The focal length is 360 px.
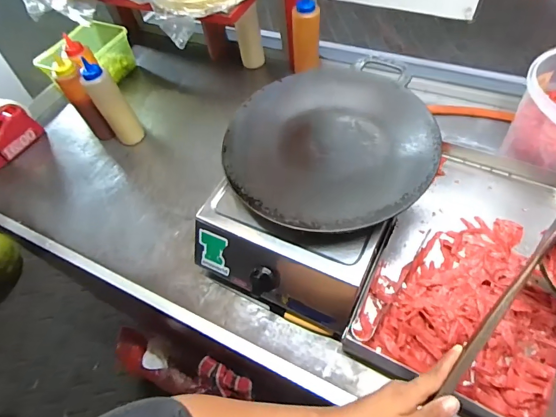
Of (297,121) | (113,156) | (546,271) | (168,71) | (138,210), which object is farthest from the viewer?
(168,71)

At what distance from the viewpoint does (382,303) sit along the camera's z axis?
543 mm

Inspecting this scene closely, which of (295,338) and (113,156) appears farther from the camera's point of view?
(113,156)

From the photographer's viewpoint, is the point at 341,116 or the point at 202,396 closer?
the point at 202,396

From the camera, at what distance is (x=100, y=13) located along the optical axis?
1032mm

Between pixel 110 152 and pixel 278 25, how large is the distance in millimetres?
511

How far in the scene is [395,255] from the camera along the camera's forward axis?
0.585 m

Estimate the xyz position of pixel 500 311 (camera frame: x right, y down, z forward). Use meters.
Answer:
(0.260, 0.120, 0.423)

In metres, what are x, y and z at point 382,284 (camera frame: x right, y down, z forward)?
(0.160, 0.117, 0.557)

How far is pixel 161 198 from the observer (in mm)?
750

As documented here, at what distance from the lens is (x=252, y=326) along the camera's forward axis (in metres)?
0.589

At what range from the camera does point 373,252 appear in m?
0.514

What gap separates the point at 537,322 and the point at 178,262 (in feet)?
1.904

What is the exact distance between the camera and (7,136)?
83.9 cm

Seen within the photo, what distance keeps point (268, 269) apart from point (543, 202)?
0.483 metres

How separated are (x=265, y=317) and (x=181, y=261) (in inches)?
7.74

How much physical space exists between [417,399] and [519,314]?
225 mm

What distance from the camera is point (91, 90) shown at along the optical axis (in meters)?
0.735

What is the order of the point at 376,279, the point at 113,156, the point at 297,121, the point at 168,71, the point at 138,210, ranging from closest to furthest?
the point at 376,279, the point at 297,121, the point at 138,210, the point at 113,156, the point at 168,71

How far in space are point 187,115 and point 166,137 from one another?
9.6 cm

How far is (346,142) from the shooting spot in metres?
0.588

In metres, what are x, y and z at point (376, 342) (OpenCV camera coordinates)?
(0.138, 0.189, 0.510)

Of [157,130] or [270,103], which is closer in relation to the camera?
[270,103]
